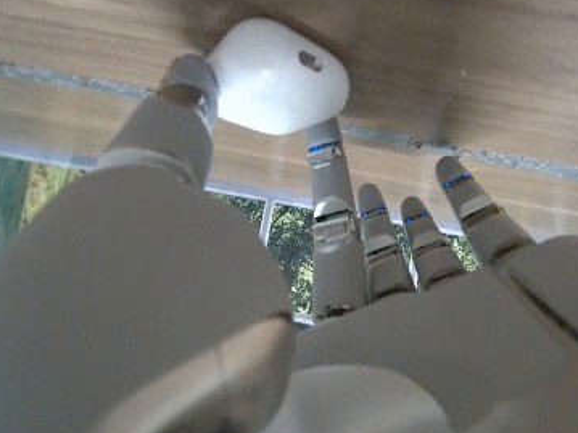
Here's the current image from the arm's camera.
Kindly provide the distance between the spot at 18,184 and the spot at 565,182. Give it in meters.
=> It's about 0.586 m.
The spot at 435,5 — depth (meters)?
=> Looks like 0.092 m.
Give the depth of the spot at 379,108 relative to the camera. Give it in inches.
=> Approximately 6.4 in.
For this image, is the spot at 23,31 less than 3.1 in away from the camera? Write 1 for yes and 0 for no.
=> 0
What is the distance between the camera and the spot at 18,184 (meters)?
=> Around 0.504 m.
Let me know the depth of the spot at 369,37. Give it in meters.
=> Close to 0.113 m.
